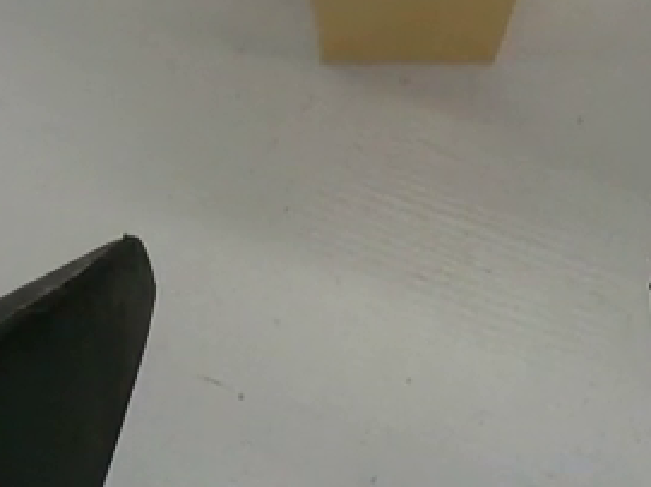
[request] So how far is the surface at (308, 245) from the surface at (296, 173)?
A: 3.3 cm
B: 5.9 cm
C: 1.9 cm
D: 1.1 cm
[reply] A
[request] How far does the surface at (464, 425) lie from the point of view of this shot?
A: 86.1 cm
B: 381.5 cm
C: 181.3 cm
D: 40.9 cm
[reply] D
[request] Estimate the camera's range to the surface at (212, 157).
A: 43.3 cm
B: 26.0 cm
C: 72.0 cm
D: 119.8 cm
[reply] A
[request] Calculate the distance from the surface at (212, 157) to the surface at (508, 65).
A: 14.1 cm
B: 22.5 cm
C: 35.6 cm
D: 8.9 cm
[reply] A
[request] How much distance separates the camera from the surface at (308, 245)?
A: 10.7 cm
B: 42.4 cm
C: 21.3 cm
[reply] B
